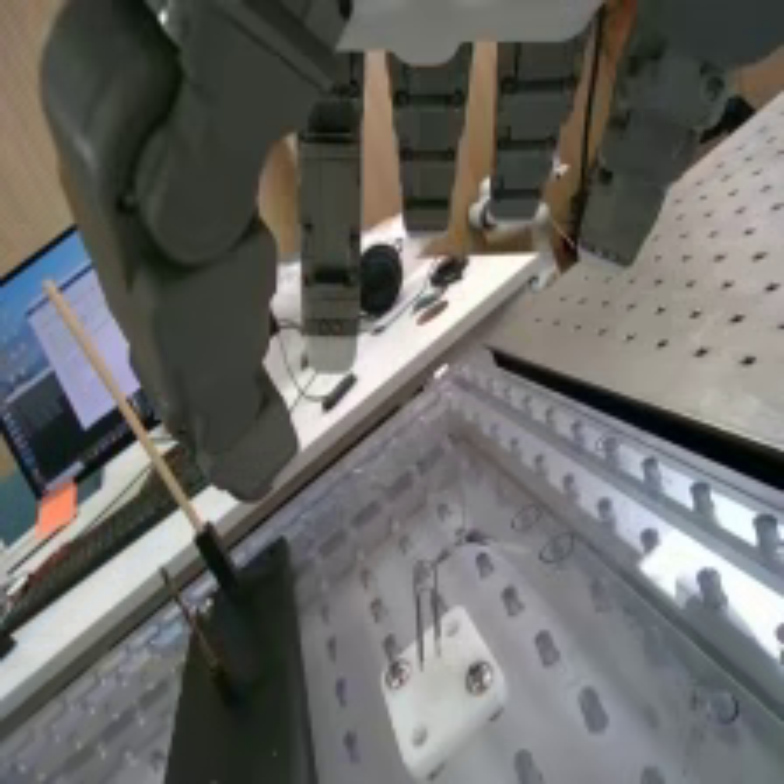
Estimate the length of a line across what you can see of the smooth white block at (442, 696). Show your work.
Actual size: about 3.8 cm
Endpoints: (404, 654), (474, 732)
Size in pixels = sqrt((474 - 404)^2 + (732 - 654)^2) = 105 px
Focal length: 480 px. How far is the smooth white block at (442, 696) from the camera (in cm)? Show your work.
Depth = focal length * actual size / size in pixels = 480 * 3.8 / 105 = 17.4 cm
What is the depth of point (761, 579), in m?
0.149
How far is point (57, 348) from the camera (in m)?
0.928
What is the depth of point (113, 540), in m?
0.788
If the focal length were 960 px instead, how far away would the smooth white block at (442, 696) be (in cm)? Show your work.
Depth = focal length * actual size / size in pixels = 960 * 3.8 / 105 = 34.7 cm
